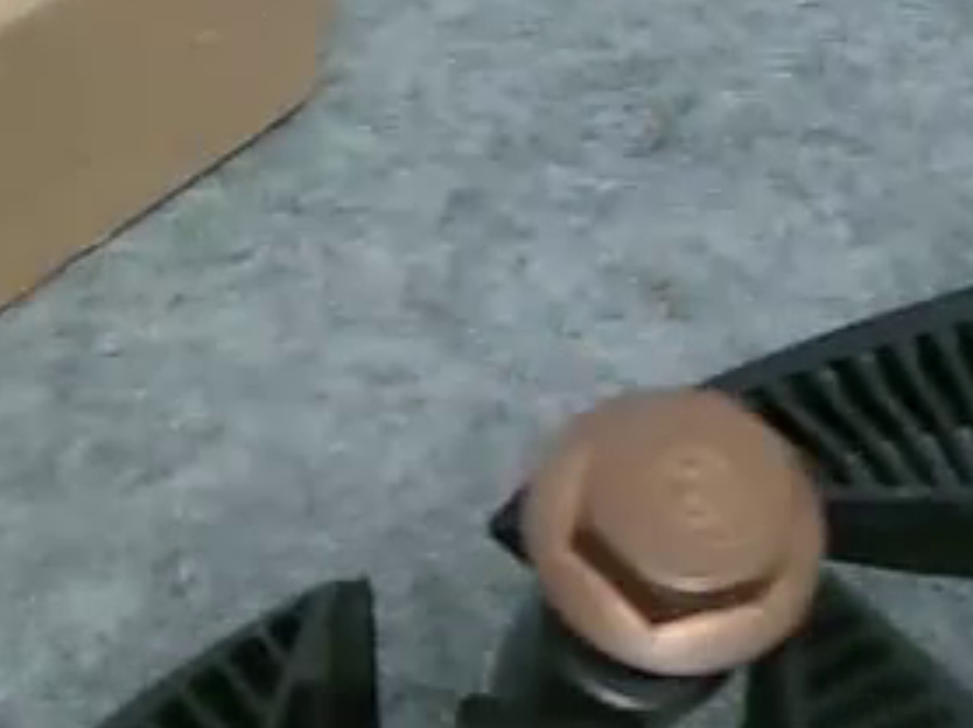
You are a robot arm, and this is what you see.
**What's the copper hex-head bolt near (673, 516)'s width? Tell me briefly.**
The copper hex-head bolt near (673, 516): about 0.020 meters.

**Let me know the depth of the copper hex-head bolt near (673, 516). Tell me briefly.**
It's about 0.099 meters away.

